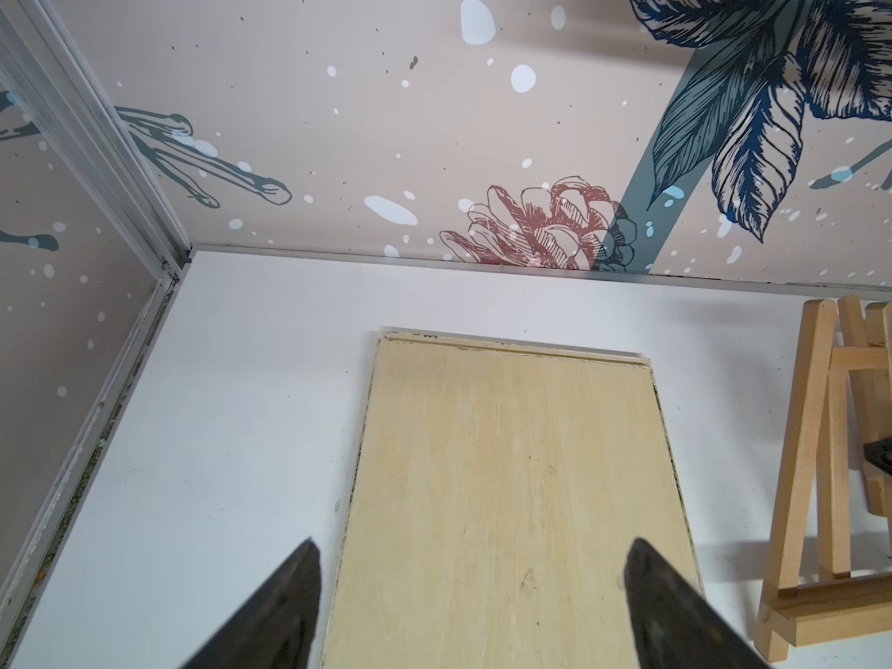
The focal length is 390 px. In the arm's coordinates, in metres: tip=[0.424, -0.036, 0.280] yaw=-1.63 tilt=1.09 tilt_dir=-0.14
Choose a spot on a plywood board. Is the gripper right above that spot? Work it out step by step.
Plywood board: at (513, 478)
Going straight down, the gripper lands at: (426, 604)
Offset right in the picture ≈ 0.073 m
Offset up in the picture ≈ 0.089 m
Picture right, in the arm's axes = (cos(yaw), sin(yaw)) = (cos(-1.63), sin(-1.63)) = (-0.059, -0.998)
Picture up, in the arm's axes = (-sin(yaw), cos(yaw)) = (0.998, -0.059)
Move = offset right · picture right + offset up · picture up = 0.073 · (-0.059, -0.998) + 0.089 · (0.998, -0.059) = (0.085, -0.078) m
Target = tip + move = (0.424, -0.036) + (0.085, -0.078) = (0.509, -0.114) m
Length of the move = √(0.085² + (-0.078)²) = 0.115 m
Lined up (within 0.02 m)? 0.115 ≥ 0.02, so no
